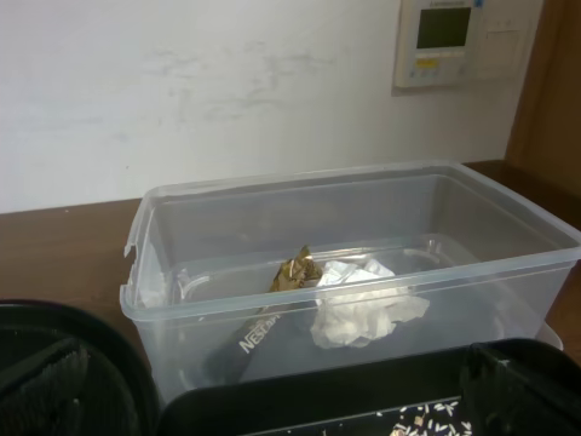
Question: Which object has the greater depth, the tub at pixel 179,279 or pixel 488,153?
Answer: pixel 488,153

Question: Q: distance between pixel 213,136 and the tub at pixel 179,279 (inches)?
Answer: 10.5 in

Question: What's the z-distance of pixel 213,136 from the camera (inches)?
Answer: 23.3 in

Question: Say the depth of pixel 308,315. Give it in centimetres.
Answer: 24.5 cm

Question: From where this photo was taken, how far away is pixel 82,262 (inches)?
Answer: 17.7 in

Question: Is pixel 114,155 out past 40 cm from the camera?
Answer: yes

